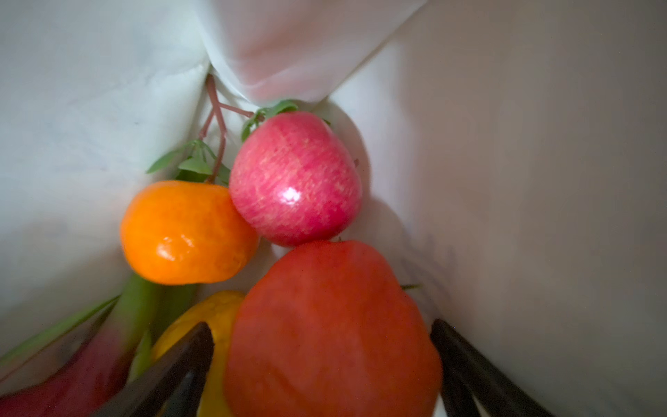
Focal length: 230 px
Out of point <262, 180> and point <345, 322>, the one further from the camera is point <262, 180>.
The z-distance from the camera to point <161, 128> is 119 mm.
The direct distance between point <127, 25> and point <165, 341> works out to 124 mm.
